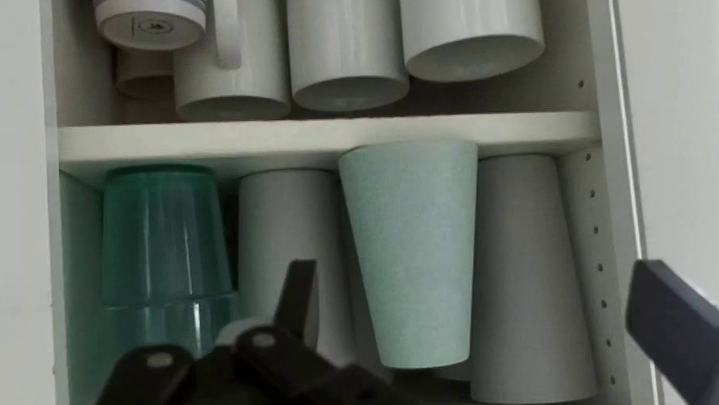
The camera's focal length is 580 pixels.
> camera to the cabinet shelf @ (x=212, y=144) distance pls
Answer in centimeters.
32.8 cm
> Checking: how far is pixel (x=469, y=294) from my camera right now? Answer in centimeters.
33.7 cm
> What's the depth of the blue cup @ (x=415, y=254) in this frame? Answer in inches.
12.9 in
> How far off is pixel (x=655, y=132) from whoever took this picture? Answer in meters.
0.303 m
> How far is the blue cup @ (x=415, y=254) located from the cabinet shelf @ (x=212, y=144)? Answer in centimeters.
13.1 cm
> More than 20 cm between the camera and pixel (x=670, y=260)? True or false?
true
